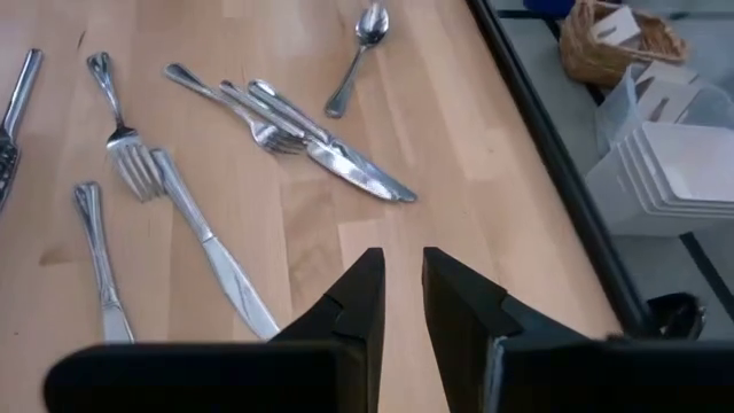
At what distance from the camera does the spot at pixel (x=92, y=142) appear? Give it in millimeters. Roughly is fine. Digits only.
343
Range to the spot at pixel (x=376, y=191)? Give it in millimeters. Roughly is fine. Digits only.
362
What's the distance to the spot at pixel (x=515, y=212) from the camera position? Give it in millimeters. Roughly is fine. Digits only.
380
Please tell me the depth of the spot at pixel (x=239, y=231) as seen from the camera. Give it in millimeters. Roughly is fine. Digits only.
325
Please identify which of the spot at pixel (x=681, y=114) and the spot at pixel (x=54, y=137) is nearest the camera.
spot at pixel (x=54, y=137)
